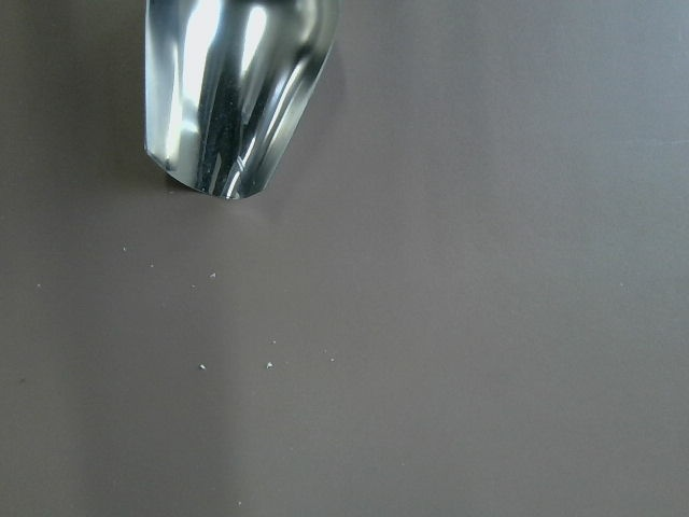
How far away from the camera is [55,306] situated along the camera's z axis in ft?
0.959

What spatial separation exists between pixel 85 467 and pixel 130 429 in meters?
0.036

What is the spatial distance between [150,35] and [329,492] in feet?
0.916

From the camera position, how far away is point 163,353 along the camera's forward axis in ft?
0.974

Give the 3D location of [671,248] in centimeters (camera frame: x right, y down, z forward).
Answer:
(20.1, -0.5, 30.7)

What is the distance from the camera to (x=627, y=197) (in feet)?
0.997

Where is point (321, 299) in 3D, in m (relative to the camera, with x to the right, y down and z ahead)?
(-0.015, 0.026, 0.299)

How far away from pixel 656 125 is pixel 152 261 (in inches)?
12.36

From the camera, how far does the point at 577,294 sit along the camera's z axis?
0.306m

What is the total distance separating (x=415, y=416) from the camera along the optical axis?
306 mm

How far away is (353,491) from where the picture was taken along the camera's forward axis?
0.307 meters

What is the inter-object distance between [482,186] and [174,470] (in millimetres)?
253

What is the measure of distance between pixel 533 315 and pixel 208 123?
0.222 m

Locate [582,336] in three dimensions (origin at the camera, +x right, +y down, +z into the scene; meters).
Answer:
(0.147, 0.049, 0.308)

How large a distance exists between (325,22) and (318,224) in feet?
0.368

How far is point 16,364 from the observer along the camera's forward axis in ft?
0.962

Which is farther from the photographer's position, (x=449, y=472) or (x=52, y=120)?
(x=449, y=472)

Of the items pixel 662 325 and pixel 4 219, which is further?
pixel 662 325

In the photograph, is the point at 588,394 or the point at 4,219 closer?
the point at 4,219

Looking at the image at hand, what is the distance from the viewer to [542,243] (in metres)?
0.303

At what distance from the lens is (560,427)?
0.311 metres
